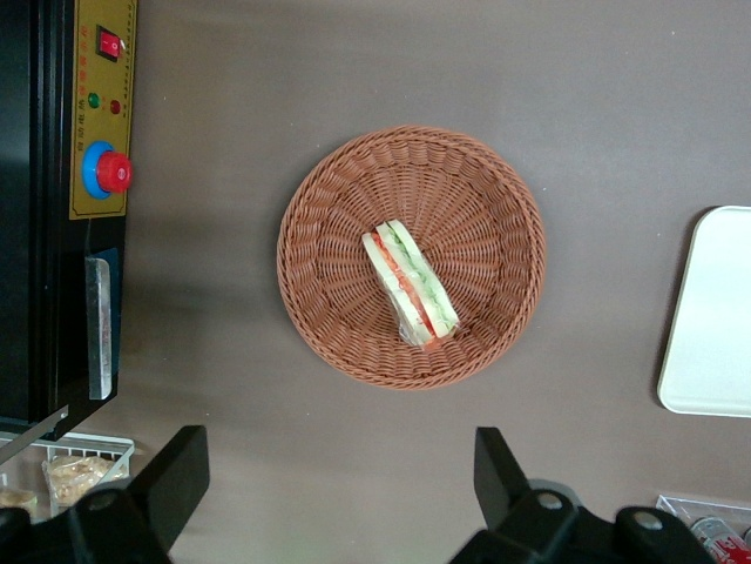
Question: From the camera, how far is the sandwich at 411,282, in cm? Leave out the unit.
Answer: 47.3

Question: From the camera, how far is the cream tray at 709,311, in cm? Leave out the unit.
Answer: 55.9

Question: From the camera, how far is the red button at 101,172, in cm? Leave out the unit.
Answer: 45.0

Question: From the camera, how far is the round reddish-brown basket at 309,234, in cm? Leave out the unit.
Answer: 52.8

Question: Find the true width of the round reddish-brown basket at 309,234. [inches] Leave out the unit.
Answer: 11.5

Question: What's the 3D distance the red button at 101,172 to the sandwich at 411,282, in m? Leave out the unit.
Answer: 0.330

